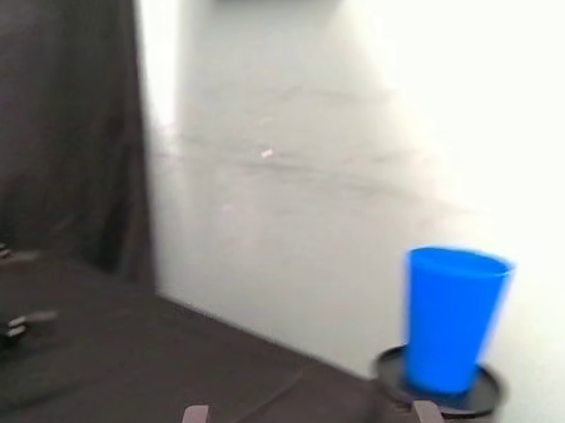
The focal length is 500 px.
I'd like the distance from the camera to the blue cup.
0.279 m.

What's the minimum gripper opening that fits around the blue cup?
0.049 m.

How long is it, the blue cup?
0.094 m.

